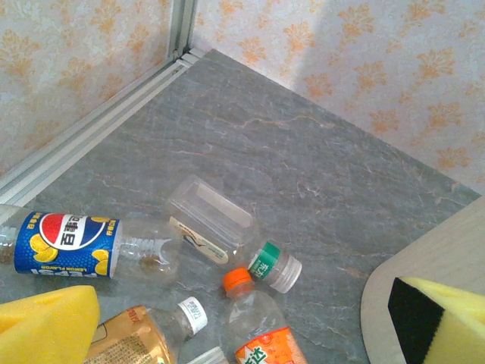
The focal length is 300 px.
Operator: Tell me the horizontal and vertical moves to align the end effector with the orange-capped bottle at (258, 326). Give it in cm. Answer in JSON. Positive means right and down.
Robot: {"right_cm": 1.5, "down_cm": 16.7}
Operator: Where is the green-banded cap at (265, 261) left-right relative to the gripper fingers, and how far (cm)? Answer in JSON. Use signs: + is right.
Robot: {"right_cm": 2.4}
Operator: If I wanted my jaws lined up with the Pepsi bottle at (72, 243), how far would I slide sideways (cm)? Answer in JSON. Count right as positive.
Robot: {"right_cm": -14.9}
